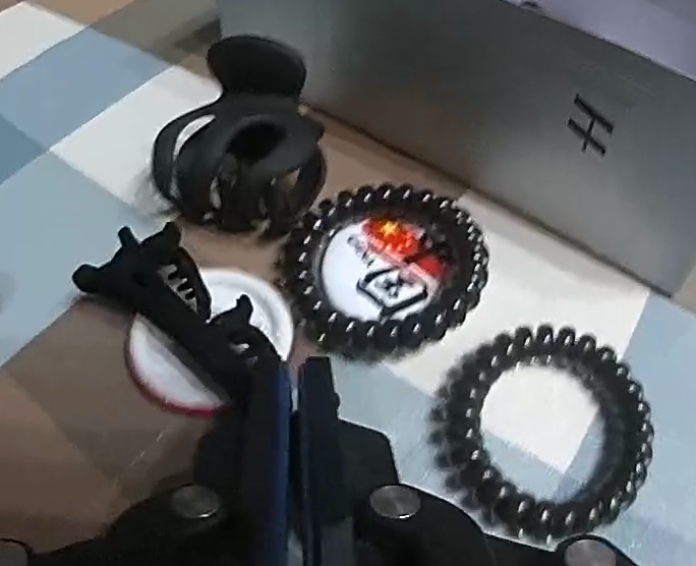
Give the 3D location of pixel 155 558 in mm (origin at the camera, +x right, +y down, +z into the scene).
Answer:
(-23, 35, 71)

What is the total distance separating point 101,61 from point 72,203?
0.280 feet

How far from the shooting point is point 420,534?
0.249ft

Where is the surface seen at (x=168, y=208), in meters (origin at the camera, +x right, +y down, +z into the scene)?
(-0.054, -0.022, 0.183)

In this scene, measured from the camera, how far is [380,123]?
19.6 cm

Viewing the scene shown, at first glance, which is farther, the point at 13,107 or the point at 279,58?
the point at 13,107

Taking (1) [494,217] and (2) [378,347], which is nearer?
(2) [378,347]

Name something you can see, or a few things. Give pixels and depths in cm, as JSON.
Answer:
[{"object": "long black hair clip", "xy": [176, 300], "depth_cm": 14.6}]

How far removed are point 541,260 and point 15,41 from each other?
0.809ft

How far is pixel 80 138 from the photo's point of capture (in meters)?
0.203

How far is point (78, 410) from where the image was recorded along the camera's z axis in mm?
140

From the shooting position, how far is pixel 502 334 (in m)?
0.149

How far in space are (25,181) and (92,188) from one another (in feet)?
0.087

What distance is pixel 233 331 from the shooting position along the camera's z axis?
146 mm

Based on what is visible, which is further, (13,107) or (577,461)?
(13,107)

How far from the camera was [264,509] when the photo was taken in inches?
3.24

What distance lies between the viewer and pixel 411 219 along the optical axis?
16.9 cm

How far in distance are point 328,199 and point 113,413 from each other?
80 mm
